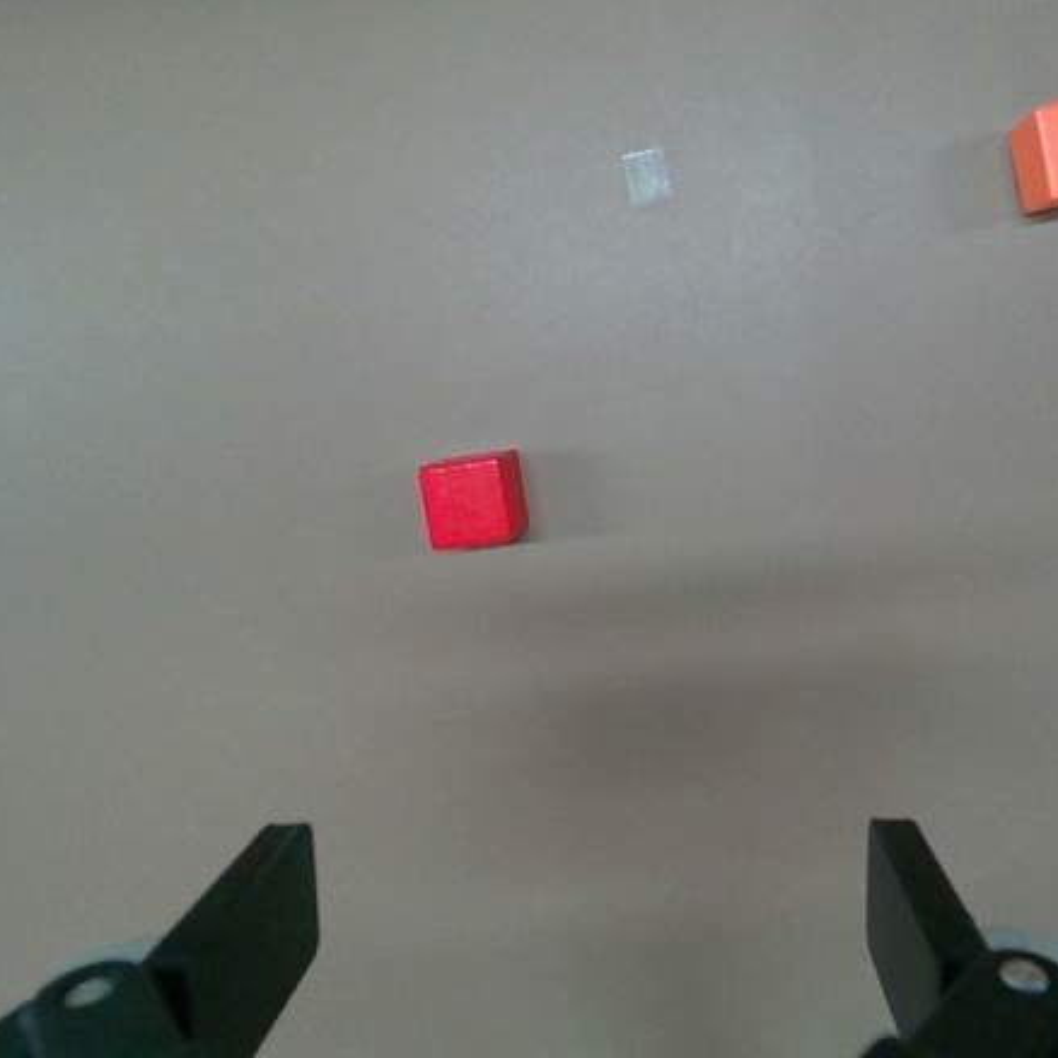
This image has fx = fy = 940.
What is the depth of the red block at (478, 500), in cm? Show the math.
True size ~ 5.6 cm
Endpoints: (426, 509), (523, 493)
Size in the image = sqrt((523 - 426)**2 + (509 - 493)**2) = 98 px
Depth = focal length * true size / size in the image = 940 * 5.6 / 98 = 53.7 cm
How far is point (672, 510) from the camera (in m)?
0.569
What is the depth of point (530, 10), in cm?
53.9
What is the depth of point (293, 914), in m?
0.142
